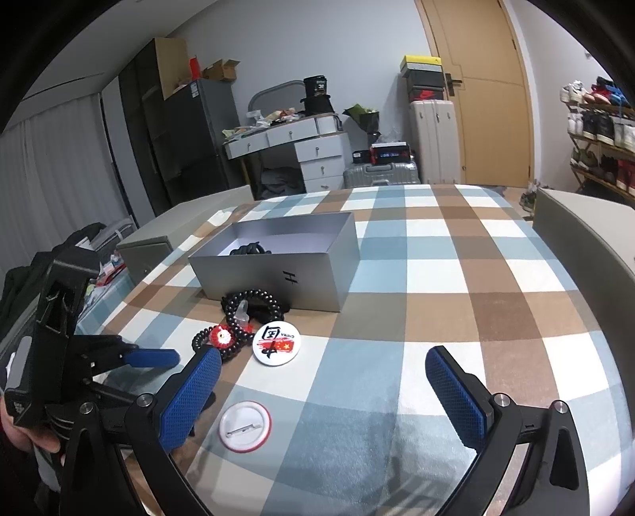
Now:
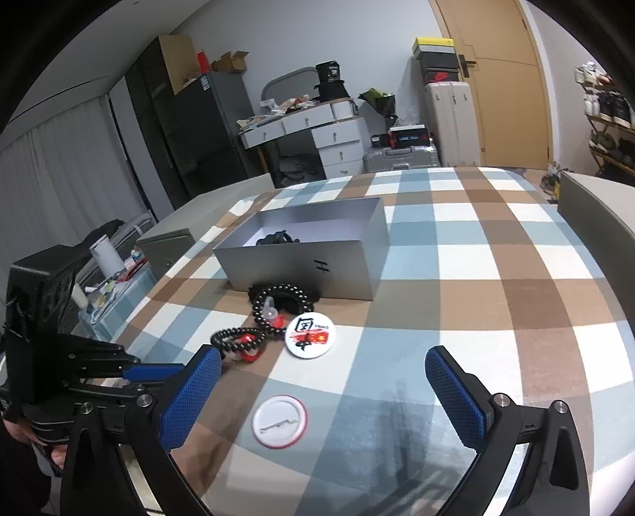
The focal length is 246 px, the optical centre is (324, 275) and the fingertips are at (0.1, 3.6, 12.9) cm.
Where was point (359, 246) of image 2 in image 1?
[326, 259]
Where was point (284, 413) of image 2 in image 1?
[249, 418]
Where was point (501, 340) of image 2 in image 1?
[468, 352]
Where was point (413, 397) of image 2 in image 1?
[377, 406]
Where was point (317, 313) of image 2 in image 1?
[285, 322]
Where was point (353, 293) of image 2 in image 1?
[321, 305]
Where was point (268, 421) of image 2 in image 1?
[234, 425]
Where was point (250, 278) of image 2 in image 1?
[222, 288]
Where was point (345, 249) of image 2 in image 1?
[313, 261]
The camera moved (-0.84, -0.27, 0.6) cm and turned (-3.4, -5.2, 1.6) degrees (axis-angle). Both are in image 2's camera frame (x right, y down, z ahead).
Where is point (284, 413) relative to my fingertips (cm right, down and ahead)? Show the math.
In image 1: (249, 418)
Lens distortion: too large to triangulate
Estimated depth ≈ 15.0 cm
Right of the camera ≈ -2.8 cm
Down from the camera ≈ 9.6 cm
Offset = (right, down, depth) - fingertips = (-2.8, 9.6, 15.0) - (0.1, 3.6, 12.9) = (-2.9, 6.0, 2.1) cm
Is that point where the fingertips would close? no
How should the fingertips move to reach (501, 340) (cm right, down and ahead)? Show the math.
In image 1: (468, 352)
Lens distortion: too large to triangulate
Estimated depth ≈ 14.6 cm
Right of the camera ≈ 13.4 cm
Down from the camera ≈ 4.9 cm
Offset = (right, down, depth) - fingertips = (13.4, 4.9, 14.6) - (0.1, 3.6, 12.9) = (13.3, 1.3, 1.7) cm
Is that point where the fingertips would close? no
